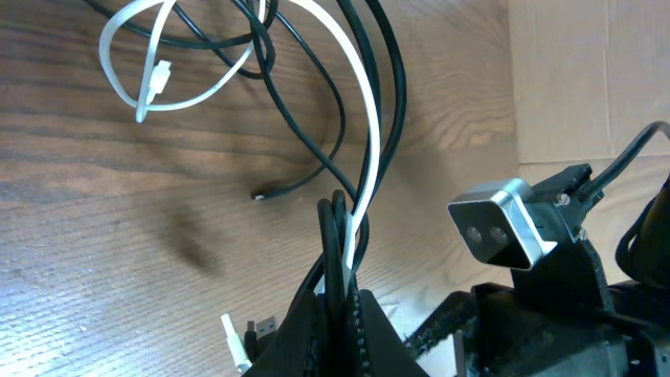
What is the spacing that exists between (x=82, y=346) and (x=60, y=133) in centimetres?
11.9

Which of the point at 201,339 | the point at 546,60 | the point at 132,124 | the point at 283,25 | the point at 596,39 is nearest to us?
the point at 132,124

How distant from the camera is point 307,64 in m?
0.32

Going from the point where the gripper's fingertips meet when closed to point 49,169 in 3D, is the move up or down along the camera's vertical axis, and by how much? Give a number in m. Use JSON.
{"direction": "up", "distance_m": 0.044}

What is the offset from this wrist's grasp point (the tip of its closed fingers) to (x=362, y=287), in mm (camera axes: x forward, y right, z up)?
(273, 28, -73)

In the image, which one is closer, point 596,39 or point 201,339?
point 201,339

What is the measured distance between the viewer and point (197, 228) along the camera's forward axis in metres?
0.24

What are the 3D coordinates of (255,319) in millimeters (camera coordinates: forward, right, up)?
(272, -65, -105)

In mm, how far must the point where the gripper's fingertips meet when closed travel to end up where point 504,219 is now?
105

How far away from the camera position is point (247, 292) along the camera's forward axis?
0.27 metres

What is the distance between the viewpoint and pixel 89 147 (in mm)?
193

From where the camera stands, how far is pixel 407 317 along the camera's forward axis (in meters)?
0.43

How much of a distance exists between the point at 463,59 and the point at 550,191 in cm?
48.9

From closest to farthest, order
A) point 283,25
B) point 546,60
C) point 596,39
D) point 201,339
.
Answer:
point 201,339 → point 283,25 → point 596,39 → point 546,60

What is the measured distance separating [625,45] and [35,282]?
909 mm

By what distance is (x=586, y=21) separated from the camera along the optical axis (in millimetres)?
676

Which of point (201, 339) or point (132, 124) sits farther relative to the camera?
point (201, 339)

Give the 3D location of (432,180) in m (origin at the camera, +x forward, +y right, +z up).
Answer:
(0.489, 0.137, 0.012)

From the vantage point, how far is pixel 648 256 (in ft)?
0.59

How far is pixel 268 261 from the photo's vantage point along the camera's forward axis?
282 mm

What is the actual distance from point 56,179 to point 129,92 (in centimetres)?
6.5

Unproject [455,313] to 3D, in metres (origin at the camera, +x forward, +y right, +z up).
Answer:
(0.189, 0.066, -0.070)

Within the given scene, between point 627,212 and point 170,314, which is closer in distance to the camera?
point 170,314

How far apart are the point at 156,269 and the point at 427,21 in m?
0.47

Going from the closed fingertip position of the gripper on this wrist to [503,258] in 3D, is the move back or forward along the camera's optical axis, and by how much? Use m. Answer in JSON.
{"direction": "forward", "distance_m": 0.079}

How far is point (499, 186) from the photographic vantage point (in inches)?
6.56

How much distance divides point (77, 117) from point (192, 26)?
9.6 cm
